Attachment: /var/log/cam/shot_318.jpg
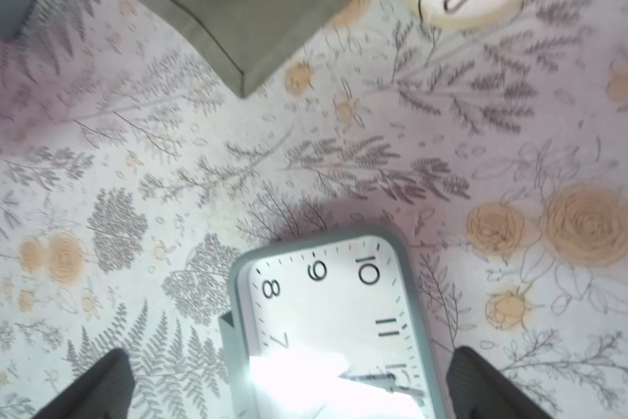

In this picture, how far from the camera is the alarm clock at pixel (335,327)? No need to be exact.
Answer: 175 mm
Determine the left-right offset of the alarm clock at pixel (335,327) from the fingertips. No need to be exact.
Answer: Right 22 mm
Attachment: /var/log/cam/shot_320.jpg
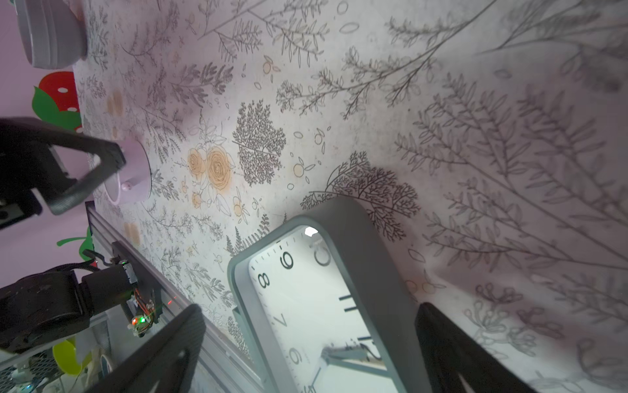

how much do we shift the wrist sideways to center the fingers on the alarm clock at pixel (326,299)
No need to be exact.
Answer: Right 10 mm
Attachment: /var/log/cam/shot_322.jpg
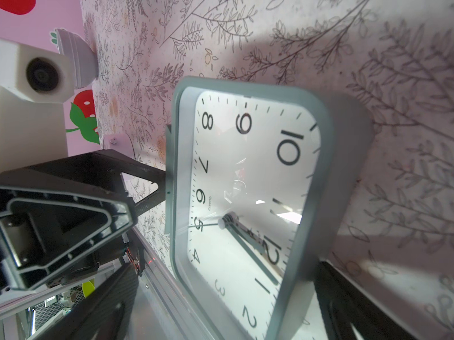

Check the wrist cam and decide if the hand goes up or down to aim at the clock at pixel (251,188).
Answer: Up
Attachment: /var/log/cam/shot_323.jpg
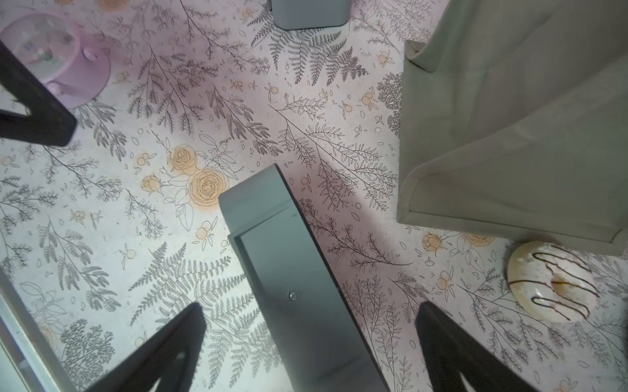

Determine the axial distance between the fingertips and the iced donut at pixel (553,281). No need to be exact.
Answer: 96 mm
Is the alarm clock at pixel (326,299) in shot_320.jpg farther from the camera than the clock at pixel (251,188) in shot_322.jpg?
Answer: Yes
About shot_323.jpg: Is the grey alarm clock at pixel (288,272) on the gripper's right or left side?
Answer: Left
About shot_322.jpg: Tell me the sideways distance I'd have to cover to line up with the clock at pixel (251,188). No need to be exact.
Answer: Right 14 mm
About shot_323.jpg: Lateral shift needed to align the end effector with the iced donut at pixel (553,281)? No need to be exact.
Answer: Right 239 mm
